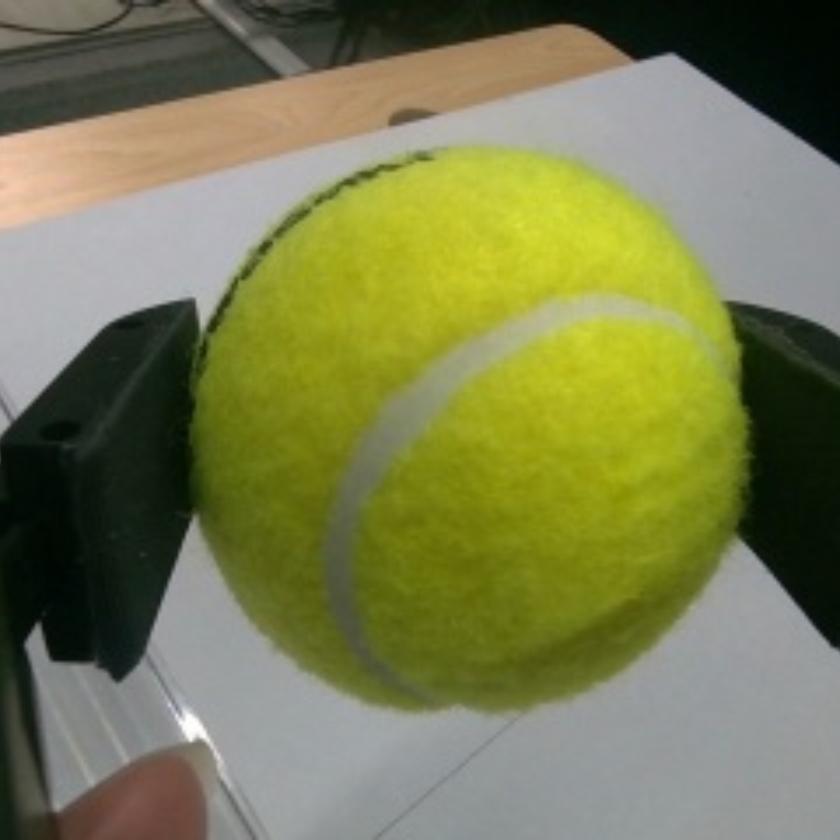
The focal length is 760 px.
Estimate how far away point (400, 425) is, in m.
0.074
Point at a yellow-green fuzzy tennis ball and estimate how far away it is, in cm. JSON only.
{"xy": [470, 418], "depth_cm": 7.3}
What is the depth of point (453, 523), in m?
0.075
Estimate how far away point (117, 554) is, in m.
0.079
